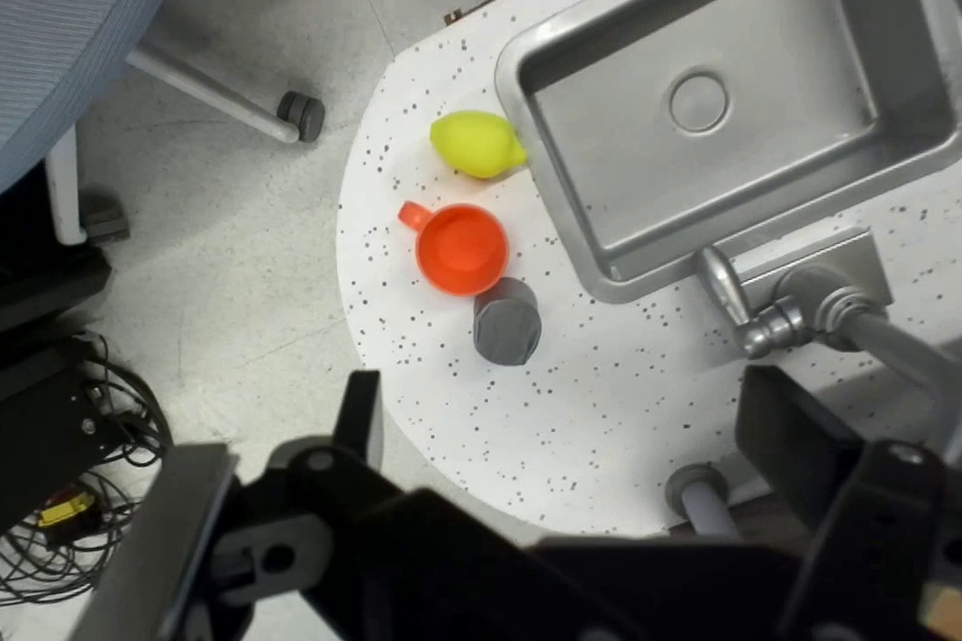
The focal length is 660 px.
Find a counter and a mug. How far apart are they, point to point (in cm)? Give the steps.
Counter: at (614, 390), depth ≈ 46.1 cm
Mug: at (461, 250), depth ≈ 43.1 cm
Gap in the image plane ≈ 14.3 cm
Depth gap = 46.1 − 43.1 = 3.0 cm
Total distance = √(gap in the image plane² + depth gap²) = √(14.3² + 3.0²) = 14.6 cm
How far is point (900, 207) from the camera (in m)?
0.411
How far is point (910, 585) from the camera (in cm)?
8.2
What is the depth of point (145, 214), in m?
1.037
